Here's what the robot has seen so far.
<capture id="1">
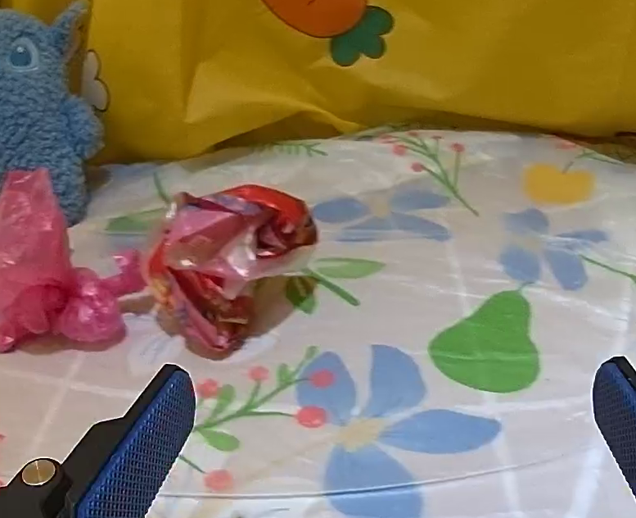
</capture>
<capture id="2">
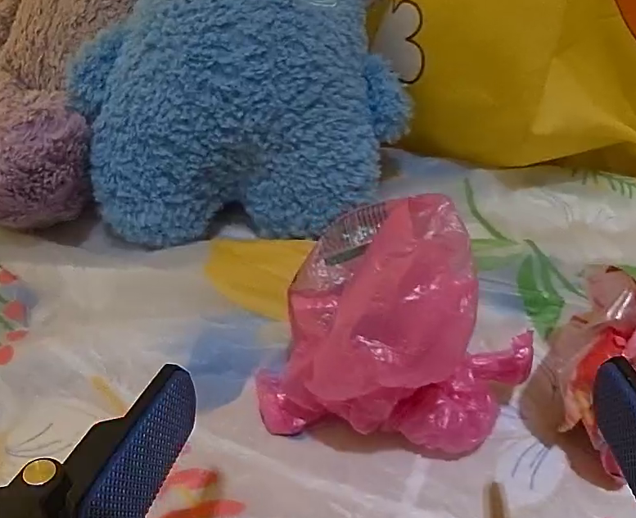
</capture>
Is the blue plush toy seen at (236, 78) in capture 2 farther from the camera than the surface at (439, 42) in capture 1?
No
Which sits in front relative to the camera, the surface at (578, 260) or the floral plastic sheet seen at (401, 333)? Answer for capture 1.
The floral plastic sheet seen at (401, 333)
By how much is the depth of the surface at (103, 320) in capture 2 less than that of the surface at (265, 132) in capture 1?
22.4 centimeters
